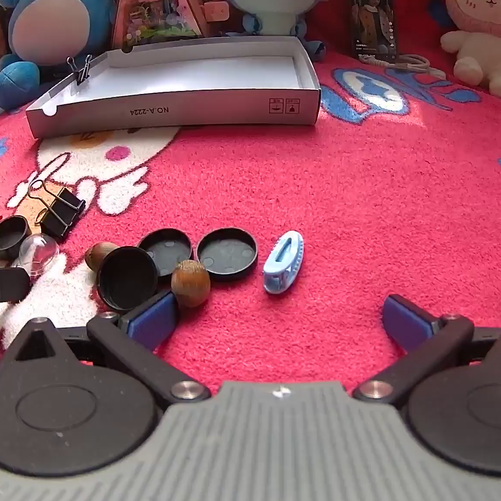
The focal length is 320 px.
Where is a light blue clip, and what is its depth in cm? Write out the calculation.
Position in the image: (285, 262)
Edges: (269, 255), (299, 271)
Span in pixels = √((299 - 269)² + (271 - 255)²) = 34 px
Actual span ≈ 1.7 cm
Distance = focal length · actual span / span in pixels = 320 · 1.7 / 34 = 16.0 cm
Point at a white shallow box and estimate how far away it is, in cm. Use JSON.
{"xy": [174, 111], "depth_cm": 26.3}
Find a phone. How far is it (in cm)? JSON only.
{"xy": [373, 17], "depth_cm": 45.2}
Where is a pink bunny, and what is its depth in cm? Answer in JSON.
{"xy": [490, 13], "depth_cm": 35.5}
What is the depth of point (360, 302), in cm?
15.5
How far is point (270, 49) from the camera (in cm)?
42.8
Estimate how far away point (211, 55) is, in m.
0.43
